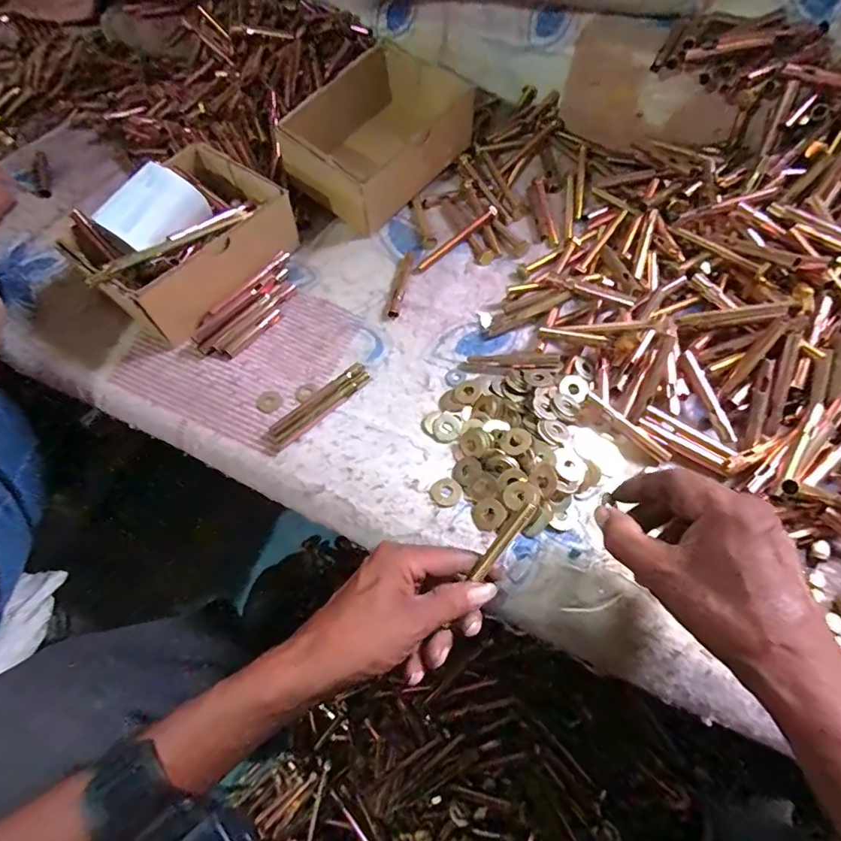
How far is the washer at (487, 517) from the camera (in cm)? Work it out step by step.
Endpoints: (471, 514), (508, 514)
Actual size ≈ 3.0 cm
Size in the image = 508 − 471 = 37 px
Focal length ≈ 490 px
Distance from the camera = focal length × actual size / size in the image = 490 × 3.0 / 37 = 39.7 cm
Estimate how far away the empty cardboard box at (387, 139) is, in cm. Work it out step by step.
Endpoints: (309, 196), (449, 71)
Actual size ≈ 21.0 cm
Size in the image = √((449 − 309)² + (196 − 71)²) = 188 px
Distance from the camera = focal length × actual size / size in the image = 490 × 21.0 / 188 = 54.7 cm
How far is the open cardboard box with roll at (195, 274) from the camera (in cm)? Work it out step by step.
Endpoints: (114, 303), (261, 175)
Actual size ≈ 19.4 cm
Size in the image = √((261 − 114)² + (303 − 175)²) = 195 px
Distance from the camera = focal length × actual size / size in the image = 490 × 19.4 / 195 = 48.7 cm
